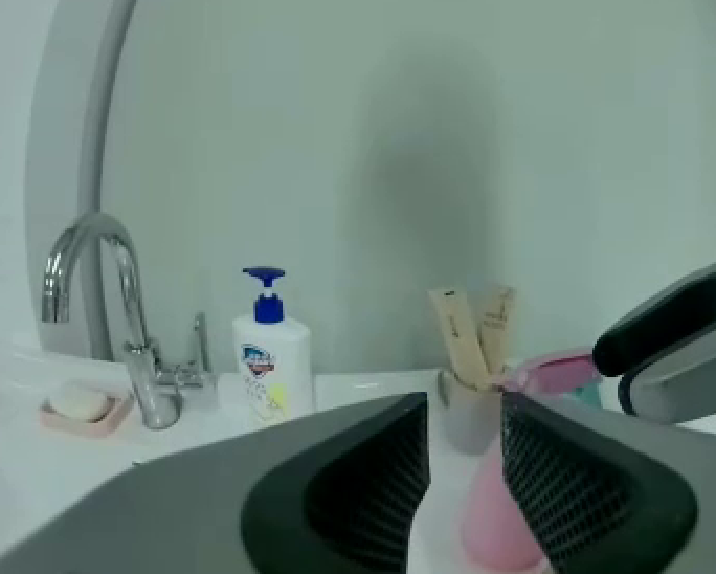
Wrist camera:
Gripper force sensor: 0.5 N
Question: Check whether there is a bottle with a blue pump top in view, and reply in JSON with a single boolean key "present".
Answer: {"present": true}

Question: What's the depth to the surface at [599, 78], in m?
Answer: 0.445 m

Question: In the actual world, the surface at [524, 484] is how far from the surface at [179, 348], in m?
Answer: 0.654 m

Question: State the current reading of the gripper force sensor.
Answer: The gripper force sensor reads 0.5 N.

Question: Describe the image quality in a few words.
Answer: Slightly blurry, with a greenish tint.

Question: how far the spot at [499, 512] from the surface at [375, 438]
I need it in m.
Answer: 0.203 m

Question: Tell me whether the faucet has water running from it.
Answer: No, no water is running from the faucet.

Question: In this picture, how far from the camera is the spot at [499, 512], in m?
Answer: 0.207 m

